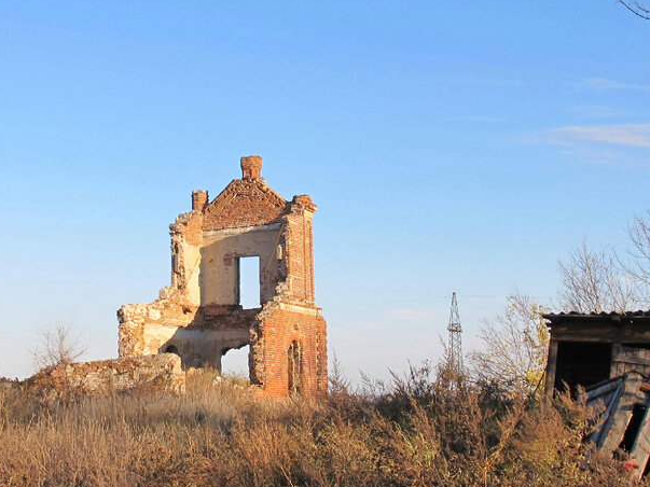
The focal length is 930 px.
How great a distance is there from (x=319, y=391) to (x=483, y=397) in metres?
3.72

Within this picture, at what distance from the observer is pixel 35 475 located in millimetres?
8222

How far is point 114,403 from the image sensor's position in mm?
14263

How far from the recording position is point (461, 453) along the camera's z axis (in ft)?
25.1

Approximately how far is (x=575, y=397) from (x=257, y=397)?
26.0 ft

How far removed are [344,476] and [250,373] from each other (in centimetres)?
1589

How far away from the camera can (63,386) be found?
17823mm

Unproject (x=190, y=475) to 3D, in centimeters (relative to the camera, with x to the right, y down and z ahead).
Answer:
(-119, 205, 819)

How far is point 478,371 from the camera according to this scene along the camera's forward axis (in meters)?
16.2

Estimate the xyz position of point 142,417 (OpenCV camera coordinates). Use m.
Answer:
(-2.61, 2.50, 13.22)

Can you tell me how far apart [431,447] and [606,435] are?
1.89 metres

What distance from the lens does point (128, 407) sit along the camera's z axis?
1379cm

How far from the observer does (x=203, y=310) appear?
26.2 meters

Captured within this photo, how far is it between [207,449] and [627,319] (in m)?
5.90

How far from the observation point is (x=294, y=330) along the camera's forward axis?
24.2 m

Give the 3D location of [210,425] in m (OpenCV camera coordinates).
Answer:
(-1.46, 2.32, 11.84)

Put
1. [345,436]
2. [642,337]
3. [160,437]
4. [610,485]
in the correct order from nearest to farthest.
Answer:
[610,485] → [345,436] → [160,437] → [642,337]

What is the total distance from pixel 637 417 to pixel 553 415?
1.14 metres

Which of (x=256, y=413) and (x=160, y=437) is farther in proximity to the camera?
(x=256, y=413)

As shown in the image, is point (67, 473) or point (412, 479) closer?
point (412, 479)

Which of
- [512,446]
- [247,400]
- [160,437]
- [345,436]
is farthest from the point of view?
[247,400]

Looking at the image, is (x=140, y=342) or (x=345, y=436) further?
(x=140, y=342)

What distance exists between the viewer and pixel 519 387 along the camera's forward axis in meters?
14.2
